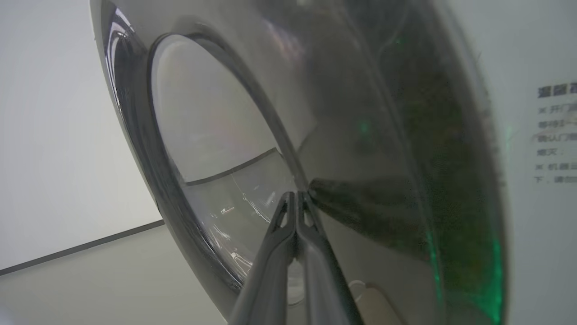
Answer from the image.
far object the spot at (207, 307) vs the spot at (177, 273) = The spot at (177, 273).
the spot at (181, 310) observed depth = 70.3 cm.
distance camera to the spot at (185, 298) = 74.8 cm.
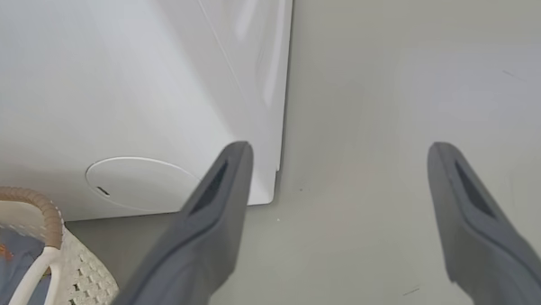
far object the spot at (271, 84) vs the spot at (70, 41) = The spot at (271, 84).
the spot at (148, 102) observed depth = 32.0 cm.
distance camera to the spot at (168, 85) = 30.2 cm.
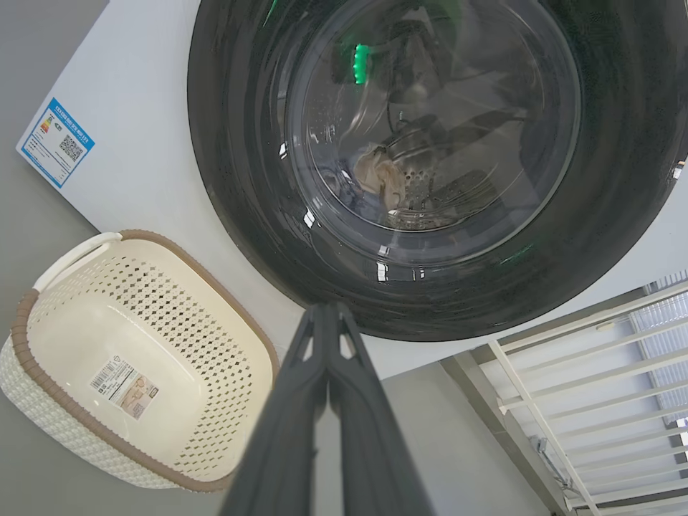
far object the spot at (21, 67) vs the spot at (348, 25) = The spot at (21, 67).
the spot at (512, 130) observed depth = 36.2 cm.
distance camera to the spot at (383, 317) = 43.2 cm.
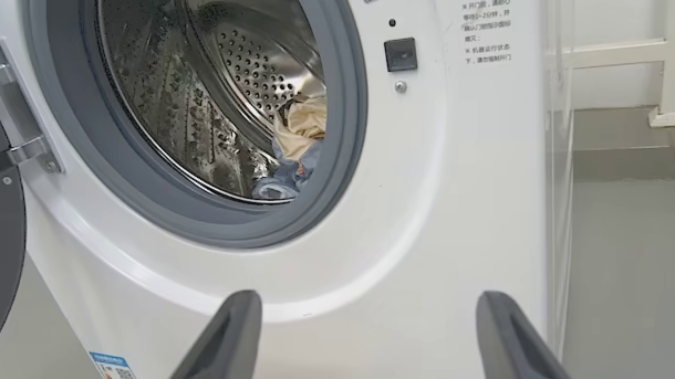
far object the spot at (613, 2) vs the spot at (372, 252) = The spot at (613, 2).
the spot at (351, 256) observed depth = 47.3 cm.
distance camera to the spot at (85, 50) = 52.0 cm.
